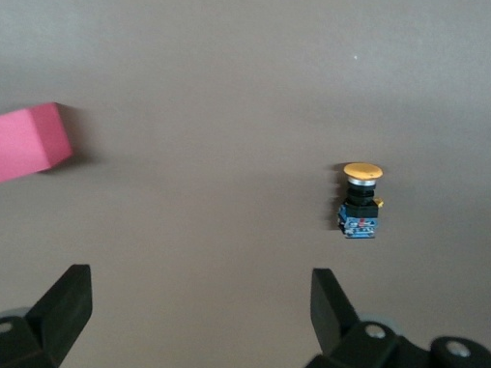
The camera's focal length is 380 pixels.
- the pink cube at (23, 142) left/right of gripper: left
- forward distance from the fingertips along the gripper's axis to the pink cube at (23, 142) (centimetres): 18.1
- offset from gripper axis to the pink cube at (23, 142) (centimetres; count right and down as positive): -17.4, -5.1
